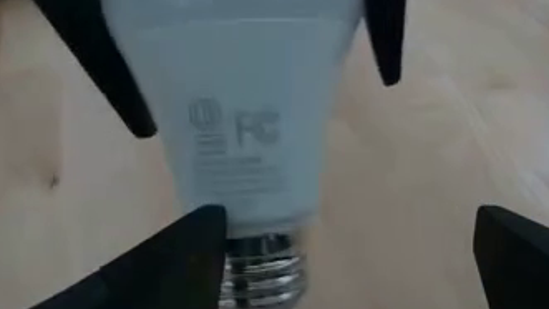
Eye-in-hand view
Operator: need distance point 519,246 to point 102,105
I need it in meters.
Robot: 0.318 m
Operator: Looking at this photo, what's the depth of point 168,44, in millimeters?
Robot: 108 mm
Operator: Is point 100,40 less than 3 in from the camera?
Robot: nope
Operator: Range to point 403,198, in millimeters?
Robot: 299 mm
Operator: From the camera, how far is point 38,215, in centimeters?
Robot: 29.7 cm
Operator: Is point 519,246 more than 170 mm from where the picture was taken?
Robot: nope
